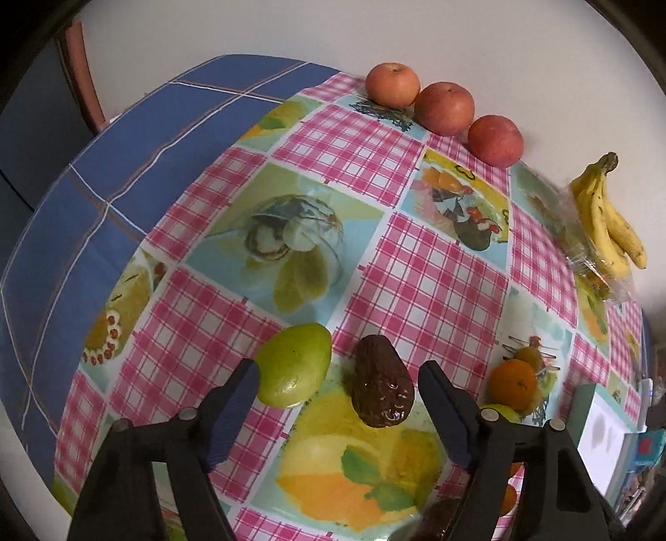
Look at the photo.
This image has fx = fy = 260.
Camera distance of pixel [196, 241]?
A: 46.1 cm
B: 75.8 cm
C: 28.0 cm
D: 17.0 cm
Answer: D
Camera distance of pixel [494, 269]?
A: 12.8 cm
B: 8.3 cm
C: 19.8 cm
D: 5.4 cm
Answer: C
Camera distance of pixel [171, 115]?
A: 22.2 cm
B: 14.2 cm
Answer: A
Camera distance of pixel [203, 106]?
A: 23.2 cm
B: 38.8 cm
C: 64.7 cm
D: 13.9 cm
Answer: A
Camera distance of pixel [390, 435]?
A: 10.0 cm
B: 14.6 cm
Answer: B
